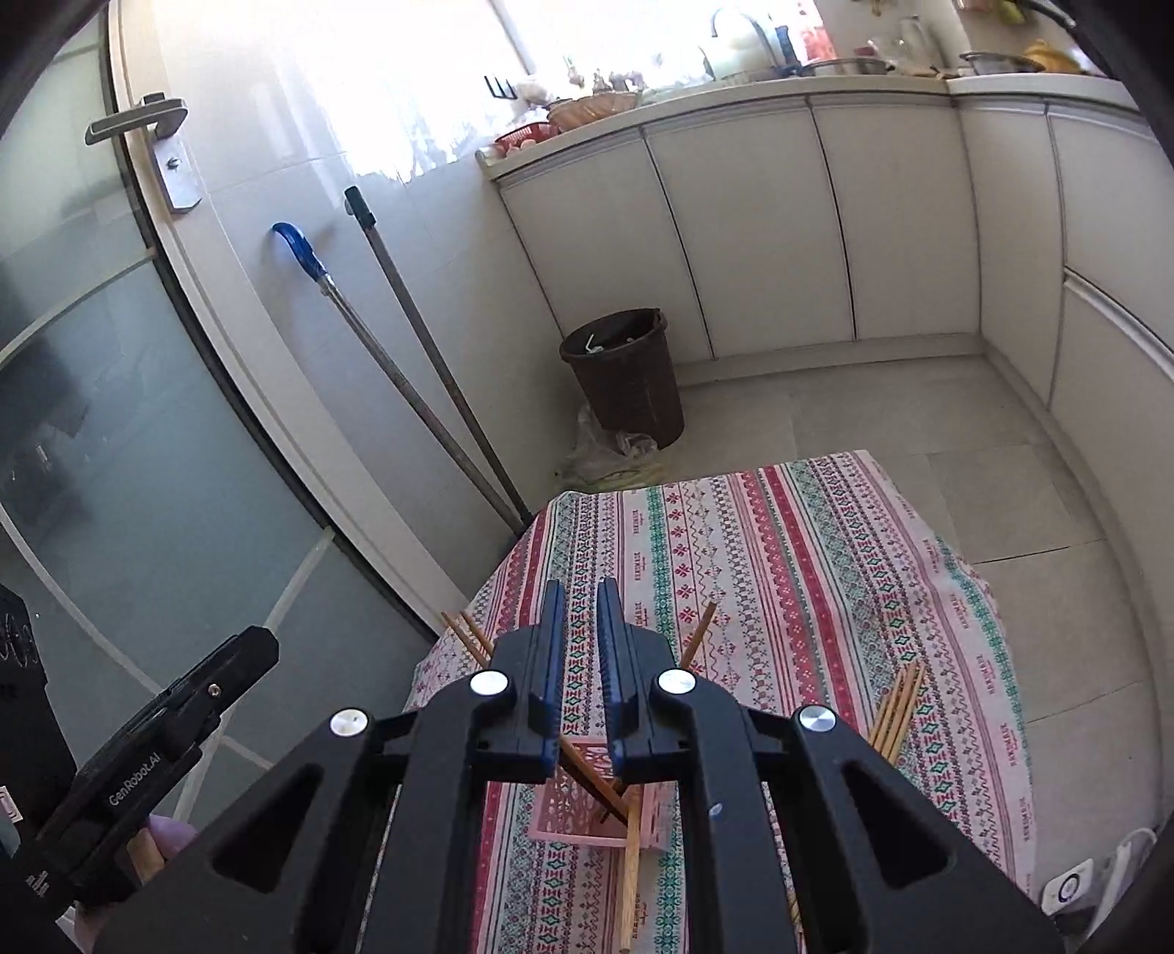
To reach the cloth at pixel (829, 581), the dark bin at pixel (629, 382) would have to move horizontally in the image, toward the right.
In terms of distance from the viewer, the pink basket at pixel (564, 809) is, compared with the dark bin at pixel (629, 382), closer.
To place the cloth at pixel (829, 581) at the pink basket at pixel (564, 809), the robot would have to move it horizontally to the left in the image.
In image terms, the vertical direction the pink basket at pixel (564, 809) must move to reach the cloth at pixel (829, 581) is up.
the depth move for the pink basket at pixel (564, 809) to reach the cloth at pixel (829, 581), relative to the camera, is farther
The answer for where the dark bin at pixel (629, 382) is vertically in the image relative to the pink basket at pixel (564, 809) is up.
